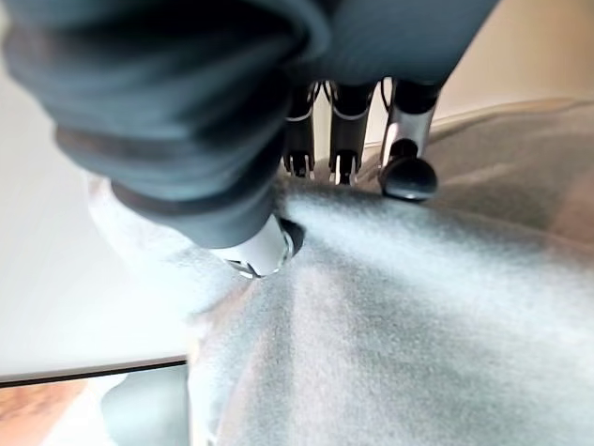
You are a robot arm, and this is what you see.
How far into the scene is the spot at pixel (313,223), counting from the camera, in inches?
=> It's 4.7 in away.
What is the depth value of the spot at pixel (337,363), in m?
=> It's about 0.116 m away.
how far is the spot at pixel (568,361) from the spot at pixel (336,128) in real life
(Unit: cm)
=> 12.3 cm or so.
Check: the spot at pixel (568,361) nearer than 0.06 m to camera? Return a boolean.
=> False
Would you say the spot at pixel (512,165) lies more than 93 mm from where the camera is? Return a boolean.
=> True
